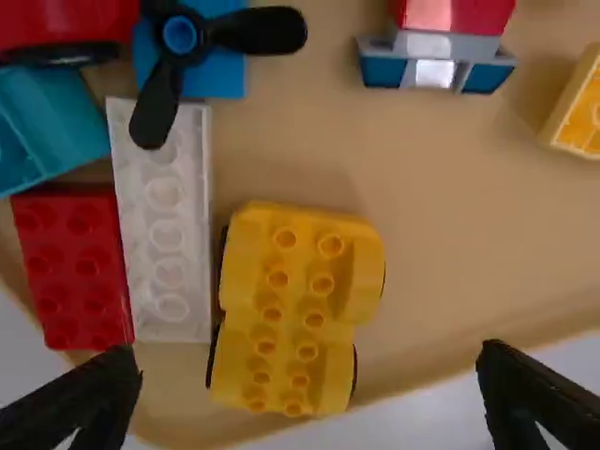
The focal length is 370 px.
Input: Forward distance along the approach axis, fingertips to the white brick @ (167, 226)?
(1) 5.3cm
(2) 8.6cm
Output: 1
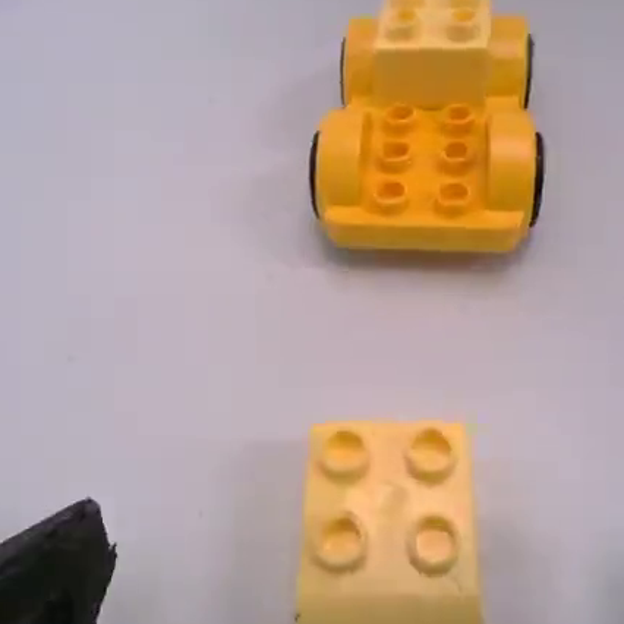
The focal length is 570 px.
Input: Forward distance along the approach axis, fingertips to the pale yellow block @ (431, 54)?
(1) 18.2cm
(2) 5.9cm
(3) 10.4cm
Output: 3
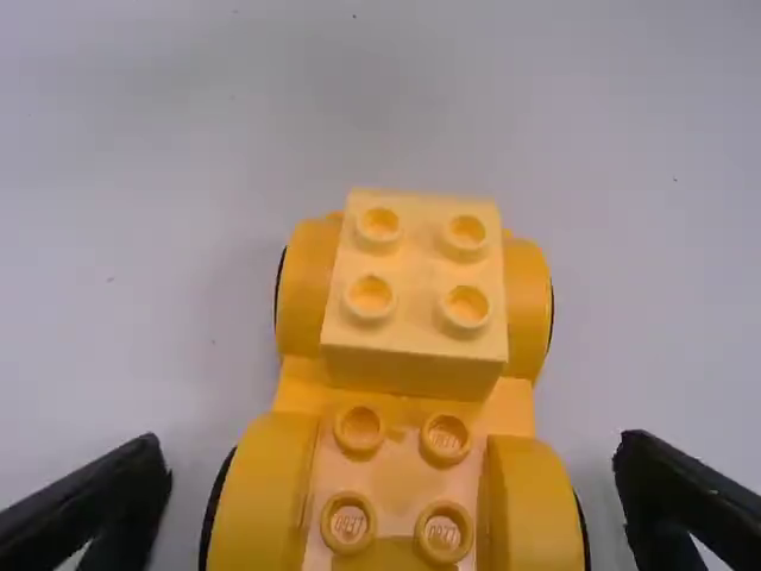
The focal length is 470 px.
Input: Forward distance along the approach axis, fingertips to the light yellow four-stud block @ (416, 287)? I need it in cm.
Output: 0.9cm.
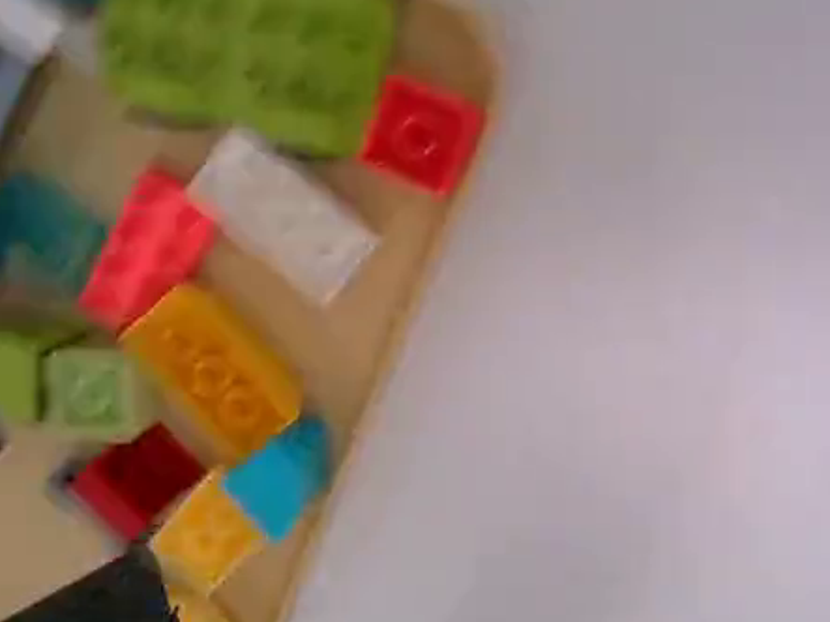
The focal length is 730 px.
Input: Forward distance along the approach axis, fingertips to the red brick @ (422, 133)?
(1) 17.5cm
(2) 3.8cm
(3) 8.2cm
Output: 1
